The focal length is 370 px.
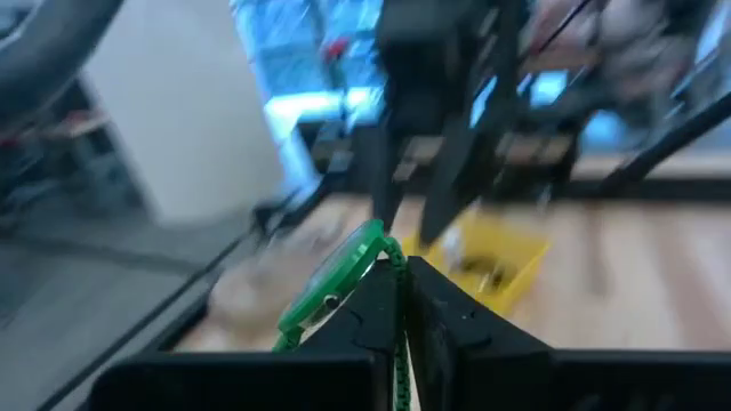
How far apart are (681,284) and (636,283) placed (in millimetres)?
42

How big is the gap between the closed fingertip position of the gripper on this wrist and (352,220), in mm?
561

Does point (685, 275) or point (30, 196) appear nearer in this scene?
point (685, 275)

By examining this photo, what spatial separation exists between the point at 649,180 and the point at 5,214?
15.273 feet

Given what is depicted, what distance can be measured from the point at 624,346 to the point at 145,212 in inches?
146.86

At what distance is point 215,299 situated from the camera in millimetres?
487

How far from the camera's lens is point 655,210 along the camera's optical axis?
0.53 metres

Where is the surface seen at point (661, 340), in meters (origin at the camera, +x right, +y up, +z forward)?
(0.280, -0.126, 0.348)

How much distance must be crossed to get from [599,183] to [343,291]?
601mm

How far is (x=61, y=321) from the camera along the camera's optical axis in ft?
6.90

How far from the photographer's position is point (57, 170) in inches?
125.85

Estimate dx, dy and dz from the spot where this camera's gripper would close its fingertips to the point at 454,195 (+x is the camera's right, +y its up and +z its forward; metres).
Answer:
(0.038, 0.026, 0.098)

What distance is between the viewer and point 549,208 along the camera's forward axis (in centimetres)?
58.4

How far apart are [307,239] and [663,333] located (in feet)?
1.48

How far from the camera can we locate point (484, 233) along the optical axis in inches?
19.83

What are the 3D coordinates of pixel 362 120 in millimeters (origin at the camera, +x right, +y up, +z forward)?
(-3, 58, 241)

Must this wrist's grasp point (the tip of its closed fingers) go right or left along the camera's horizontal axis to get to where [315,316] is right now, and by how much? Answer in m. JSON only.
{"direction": "left", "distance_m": 0.024}

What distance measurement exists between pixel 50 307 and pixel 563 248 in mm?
2874

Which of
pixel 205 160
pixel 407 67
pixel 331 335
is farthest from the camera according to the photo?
pixel 205 160

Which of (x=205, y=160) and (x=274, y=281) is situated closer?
(x=205, y=160)

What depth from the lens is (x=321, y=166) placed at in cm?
28.1

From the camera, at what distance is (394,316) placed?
0.07 metres

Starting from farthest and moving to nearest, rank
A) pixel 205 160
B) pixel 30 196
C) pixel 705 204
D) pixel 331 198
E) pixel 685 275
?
pixel 30 196 > pixel 331 198 > pixel 705 204 > pixel 685 275 > pixel 205 160

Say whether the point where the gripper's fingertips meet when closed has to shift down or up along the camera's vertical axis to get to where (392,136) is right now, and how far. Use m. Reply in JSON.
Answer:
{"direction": "up", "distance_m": 0.066}

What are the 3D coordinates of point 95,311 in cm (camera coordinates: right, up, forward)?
(-159.0, -59.7, 213.3)

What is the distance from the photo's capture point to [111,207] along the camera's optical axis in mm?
3384

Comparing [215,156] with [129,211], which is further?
[129,211]
